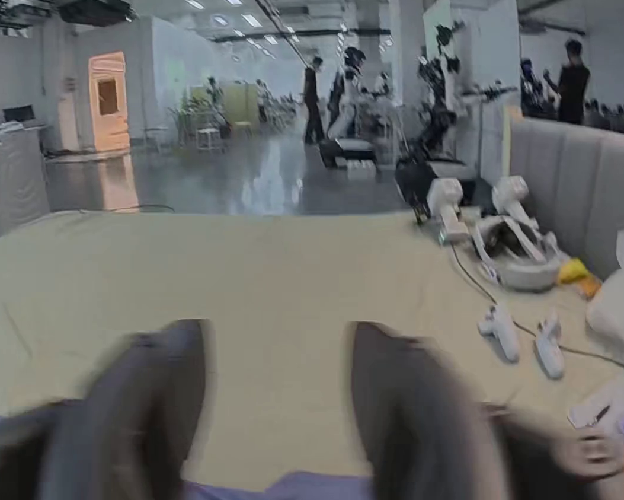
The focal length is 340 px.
### Of point (x=328, y=245) and point (x=272, y=458), which has the smaller depth?
Point (x=272, y=458)

### Depth estimate for point (x=18, y=4), please.
3.73 m

### need distance point (x=328, y=245) to point (x=162, y=271)
0.47 m

